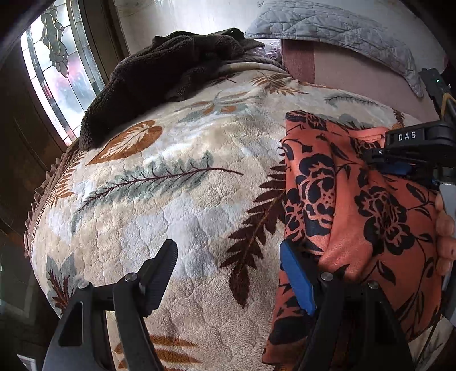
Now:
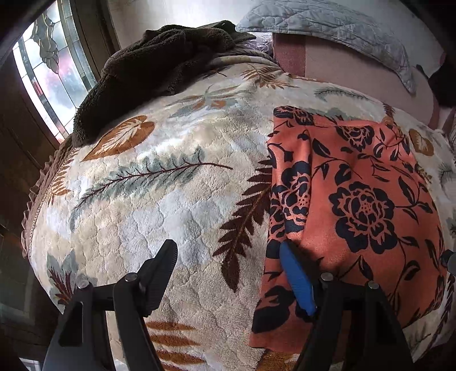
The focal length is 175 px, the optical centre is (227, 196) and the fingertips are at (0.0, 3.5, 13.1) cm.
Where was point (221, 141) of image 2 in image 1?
[231, 146]
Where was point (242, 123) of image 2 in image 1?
[253, 127]
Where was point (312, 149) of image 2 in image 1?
[331, 150]
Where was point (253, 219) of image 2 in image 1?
[265, 228]
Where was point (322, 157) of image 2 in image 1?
[342, 160]
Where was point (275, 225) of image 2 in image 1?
[289, 235]
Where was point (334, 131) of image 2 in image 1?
[347, 138]
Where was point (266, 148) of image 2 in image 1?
[278, 153]
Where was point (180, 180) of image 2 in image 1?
[187, 186]
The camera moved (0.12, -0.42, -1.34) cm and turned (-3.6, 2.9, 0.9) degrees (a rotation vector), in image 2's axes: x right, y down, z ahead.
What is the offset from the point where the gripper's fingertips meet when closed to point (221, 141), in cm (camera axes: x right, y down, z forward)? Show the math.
Same point in image 1: (231, 146)
Lens distortion: small
With the camera's turn undone = (231, 146) rotated by (3.6, -2.9, -0.9) degrees = (221, 134)
Parallax in y = 134 - 141 = -7 px, too small to triangulate
Depth by eye: about 21.8 cm
Right of the camera: about -0.8 cm
Down from the camera: about -7.0 cm
Offset = (right, down, depth) - fingertips = (-0.8, -7.0, 21.8) - (0.0, 3.5, 13.1) = (-0.8, -10.5, 8.7) cm
Would the fingertips close on that exact spot? no
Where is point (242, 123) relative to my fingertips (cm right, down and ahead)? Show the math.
Same point in image 1: (253, 127)
Lens distortion: small
With the camera's turn undone = (253, 127) rotated by (3.6, -2.9, -0.9) degrees = (243, 114)
Parallax in y = 114 - 123 = -9 px, too small to triangulate
Depth by eye: about 23.8 cm
Right of the camera: about 2.2 cm
Down from the camera: about -10.6 cm
Offset = (right, down, depth) - fingertips = (2.2, -10.6, 23.8) - (0.0, 3.5, 13.1) = (2.2, -14.1, 10.7) cm
Would the fingertips close on that exact spot? no
